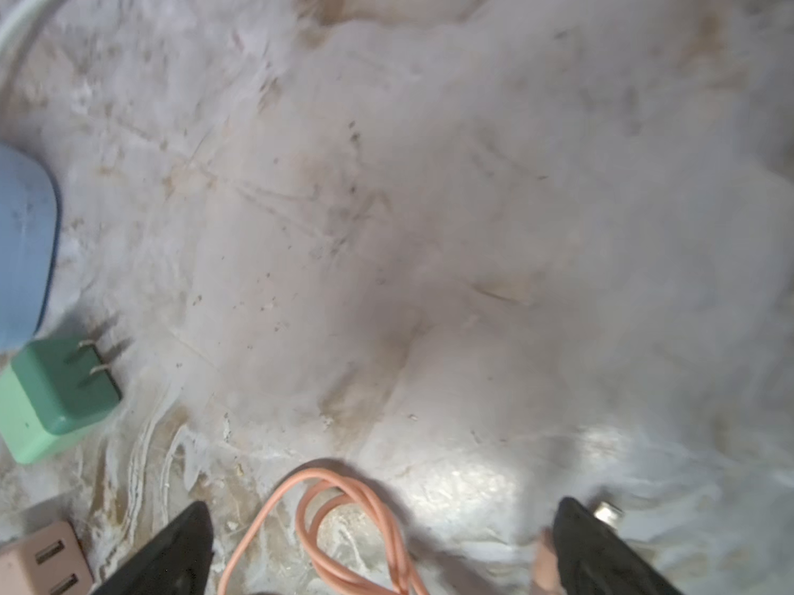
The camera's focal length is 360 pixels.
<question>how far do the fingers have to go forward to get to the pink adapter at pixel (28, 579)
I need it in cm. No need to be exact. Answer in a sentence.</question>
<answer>In the pointing direction, the distance still to close between the jaws and the pink adapter at pixel (28, 579) is 4 cm.</answer>
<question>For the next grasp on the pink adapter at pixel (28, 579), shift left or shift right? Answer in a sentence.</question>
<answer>To center on the pink adapter at pixel (28, 579), the arm must translate left.</answer>
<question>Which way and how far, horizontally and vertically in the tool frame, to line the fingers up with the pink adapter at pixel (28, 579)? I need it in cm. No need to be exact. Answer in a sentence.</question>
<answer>In the gripper's own frame, pointing the fingers straight at the pink adapter at pixel (28, 579) calls for a shift of 17 cm left and 10 cm down.</answer>
